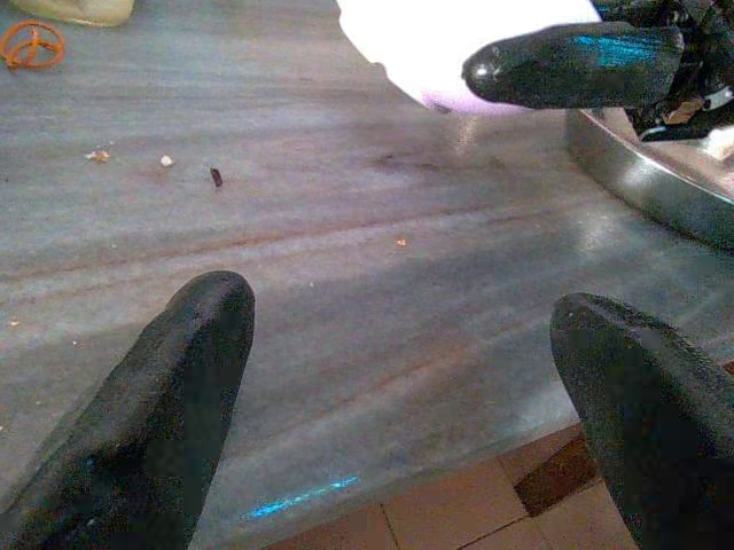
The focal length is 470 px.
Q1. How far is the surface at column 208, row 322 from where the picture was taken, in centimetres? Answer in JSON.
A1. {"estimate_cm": 7.7}

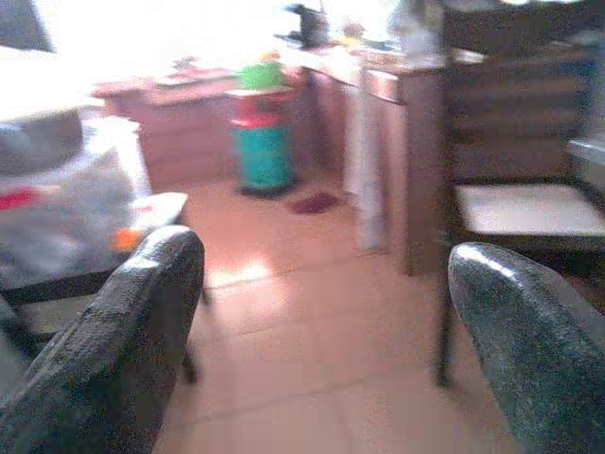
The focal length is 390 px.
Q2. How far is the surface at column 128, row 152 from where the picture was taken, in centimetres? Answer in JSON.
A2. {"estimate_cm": 100.8}

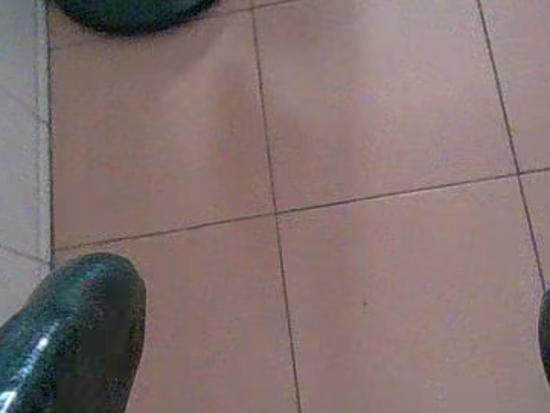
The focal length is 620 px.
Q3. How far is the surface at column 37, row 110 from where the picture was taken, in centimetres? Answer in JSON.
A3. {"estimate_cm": 78.8}

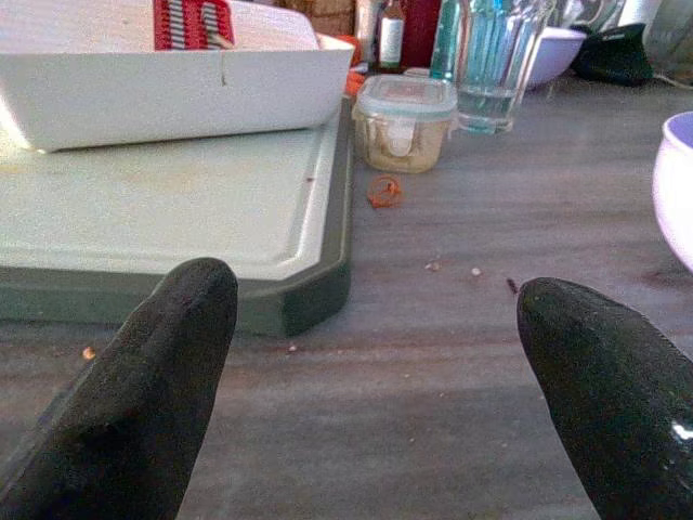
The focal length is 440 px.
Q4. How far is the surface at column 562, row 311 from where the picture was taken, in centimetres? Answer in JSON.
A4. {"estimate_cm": 8.2}

